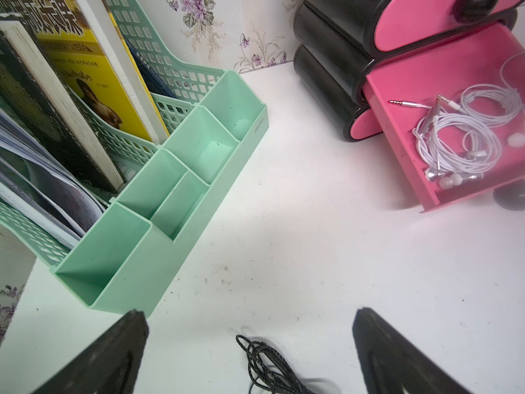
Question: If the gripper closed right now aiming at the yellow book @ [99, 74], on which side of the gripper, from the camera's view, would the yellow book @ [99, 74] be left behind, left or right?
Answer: left

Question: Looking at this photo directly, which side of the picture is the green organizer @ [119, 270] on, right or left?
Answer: left

